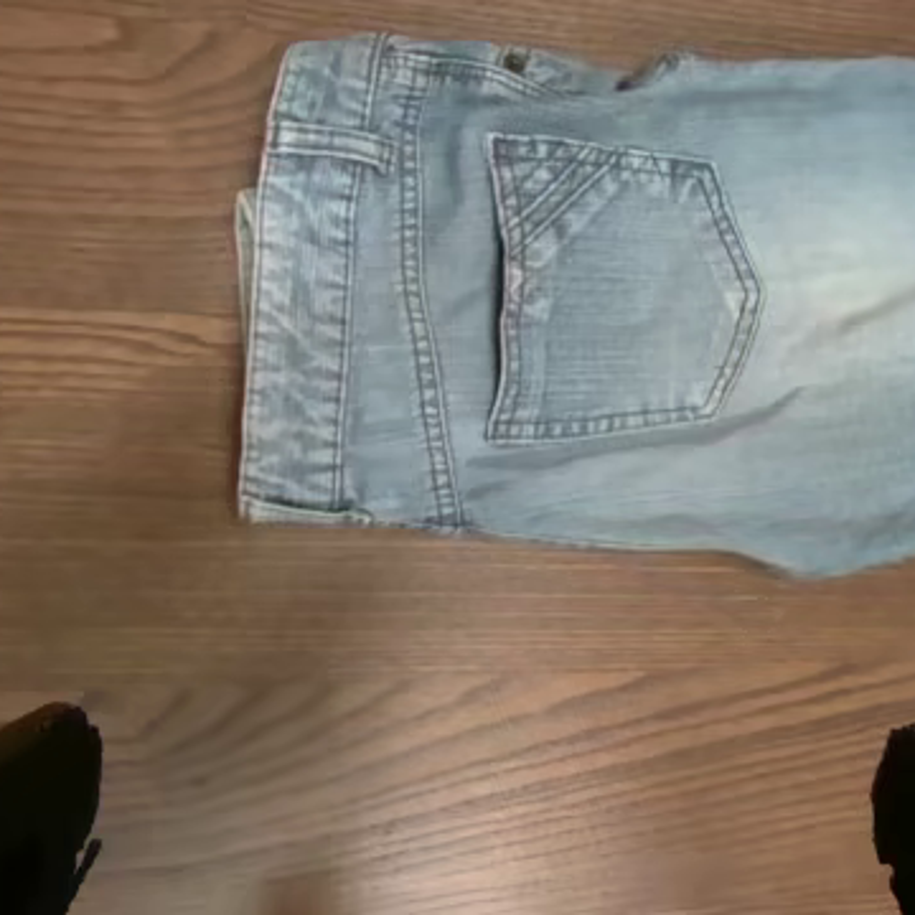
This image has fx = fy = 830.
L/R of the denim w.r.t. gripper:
Right
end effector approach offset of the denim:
31.1 centimetres
